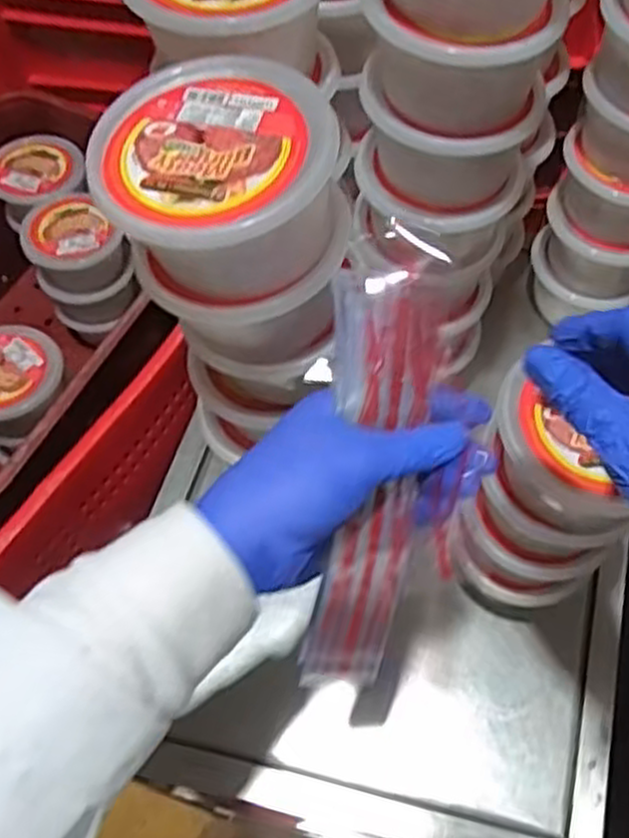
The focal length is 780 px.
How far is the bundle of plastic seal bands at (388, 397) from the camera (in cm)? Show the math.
Edge pixels: (407, 268), (367, 683)
True size ≈ 21.2 cm
Size in the image = √((407 - 367)² + (683 - 268)²) = 417 px
Depth = focal length × true size / size in the image = 780 × 21.2 / 417 = 39.7 cm
